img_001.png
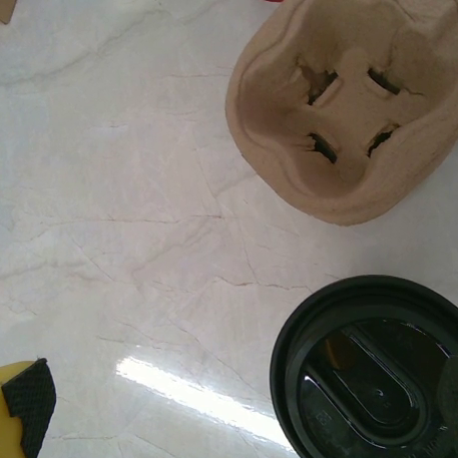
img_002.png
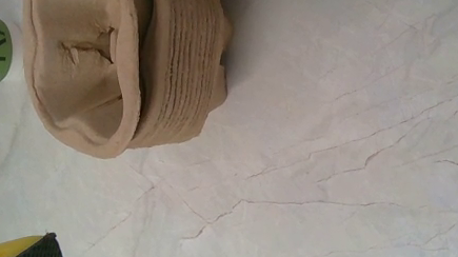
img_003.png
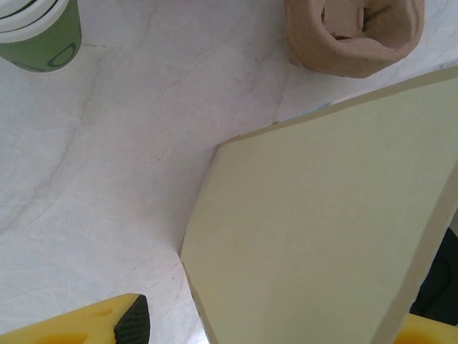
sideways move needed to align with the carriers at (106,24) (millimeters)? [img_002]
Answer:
The side-to-side move that centers the gripper on the carriers at (106,24) is 97mm left.
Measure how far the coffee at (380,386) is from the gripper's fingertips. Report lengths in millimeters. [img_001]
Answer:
Straight-line range from the fingertips to the coffee at (380,386): 80mm.
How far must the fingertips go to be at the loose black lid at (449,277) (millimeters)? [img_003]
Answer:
The loose black lid at (449,277) is located 213mm from the end effector's fingertips.
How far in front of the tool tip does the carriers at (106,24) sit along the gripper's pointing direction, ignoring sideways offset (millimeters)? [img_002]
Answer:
The fingertips would draw level with the carriers at (106,24) after a forward move of 182mm.
